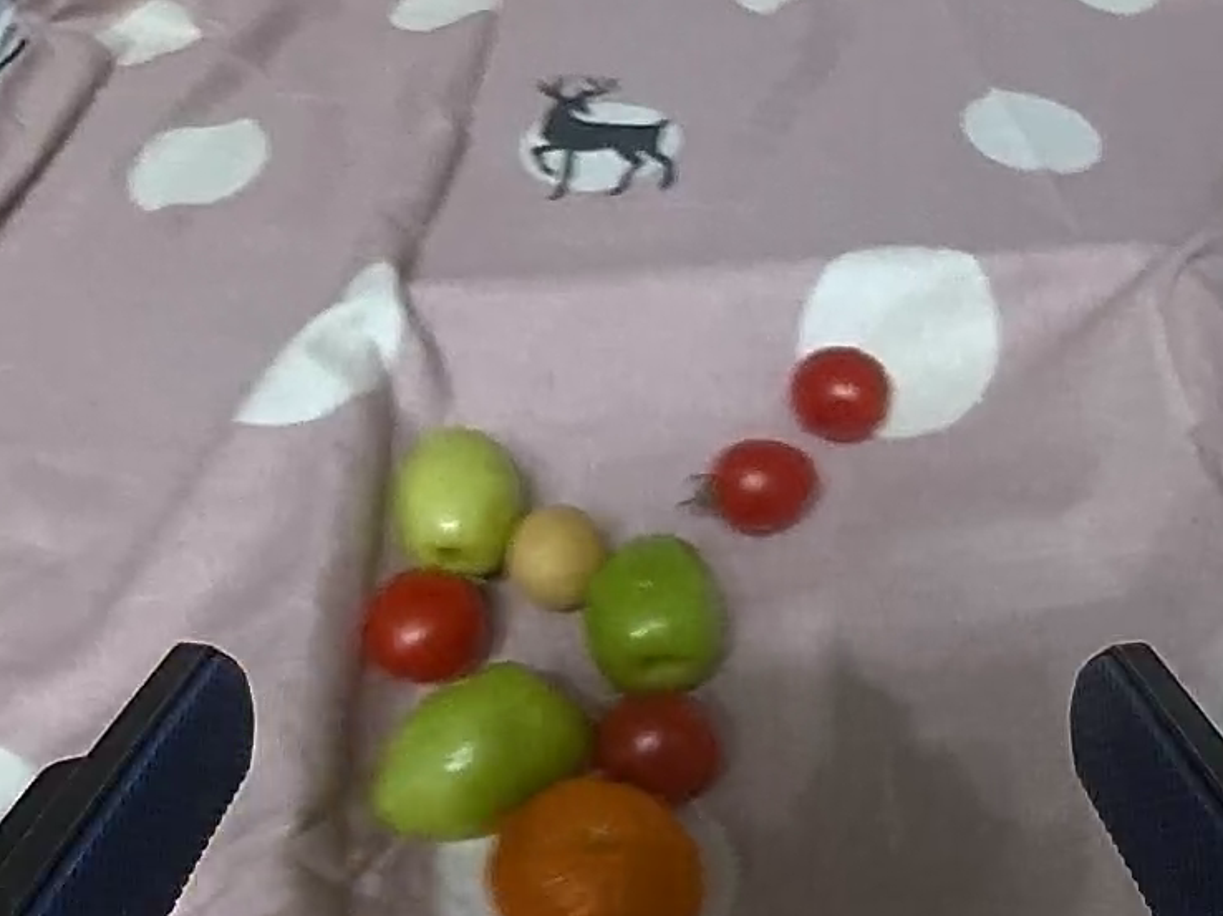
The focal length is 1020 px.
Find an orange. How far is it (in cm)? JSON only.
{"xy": [594, 877], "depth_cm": 17.7}
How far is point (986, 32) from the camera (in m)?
0.51
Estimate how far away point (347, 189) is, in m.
0.41
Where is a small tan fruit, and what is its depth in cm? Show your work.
Position in the image: (552, 554)
Edges: (529, 603), (577, 509)
Size in the image = √((577 − 529)² + (603 − 509)²) = 106 px
Physical size ≈ 2.8 cm
Depth = focal length × physical size / size in the image = 1020 × 2.8 / 106 = 26.9 cm
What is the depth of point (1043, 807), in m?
0.22
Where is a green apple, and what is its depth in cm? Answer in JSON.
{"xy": [481, 751], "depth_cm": 20.5}
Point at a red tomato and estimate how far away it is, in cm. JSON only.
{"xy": [660, 746], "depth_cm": 21.2}
